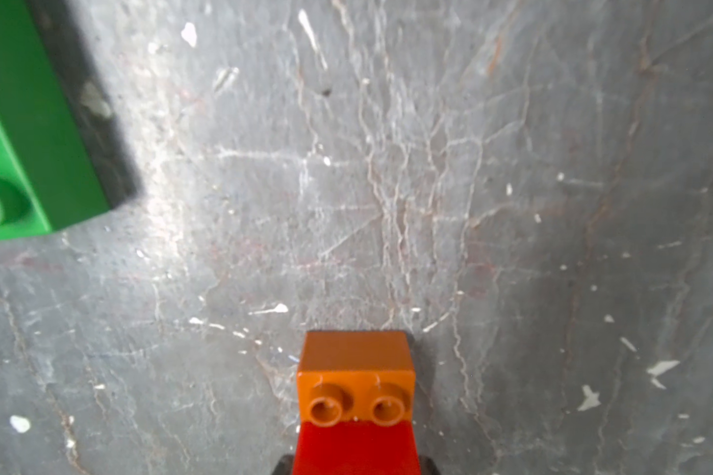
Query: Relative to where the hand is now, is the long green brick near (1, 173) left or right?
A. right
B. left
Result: B. left
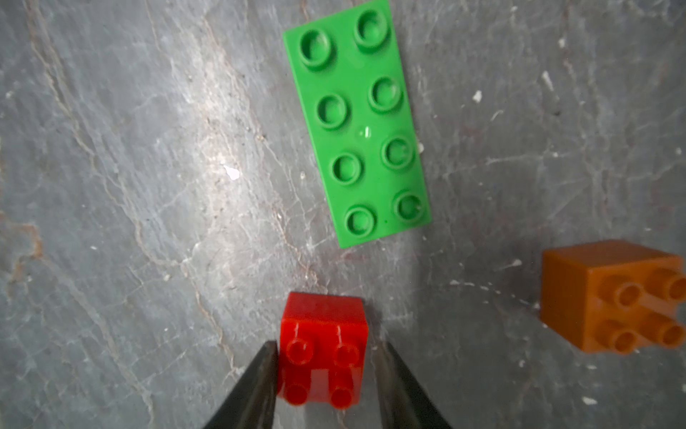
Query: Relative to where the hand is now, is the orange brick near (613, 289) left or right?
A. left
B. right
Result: B. right
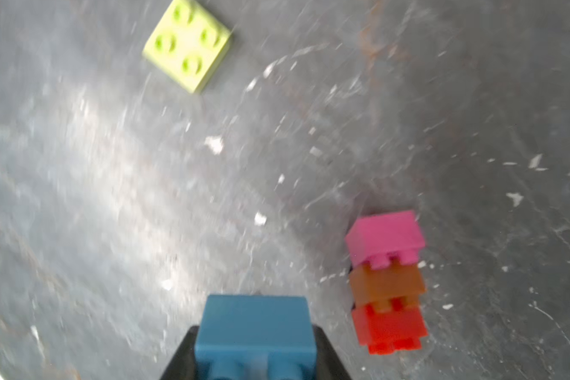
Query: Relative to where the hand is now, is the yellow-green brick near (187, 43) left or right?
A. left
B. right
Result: A. left
